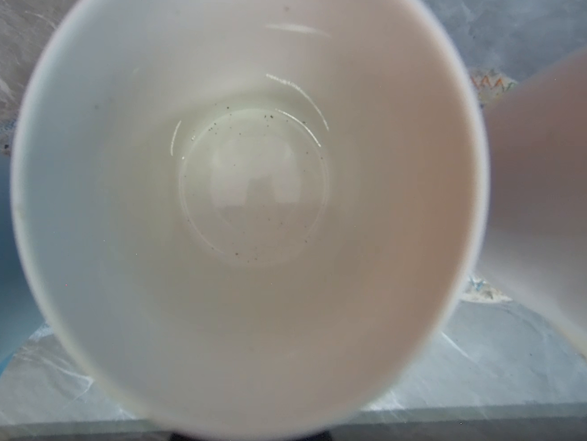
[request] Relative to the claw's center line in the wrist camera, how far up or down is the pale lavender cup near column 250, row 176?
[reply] up: 3.1 centimeters
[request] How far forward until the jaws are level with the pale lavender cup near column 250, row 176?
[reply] 5.5 centimeters
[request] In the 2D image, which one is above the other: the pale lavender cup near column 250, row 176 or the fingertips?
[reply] the pale lavender cup near column 250, row 176
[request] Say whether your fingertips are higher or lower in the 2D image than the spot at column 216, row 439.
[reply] higher
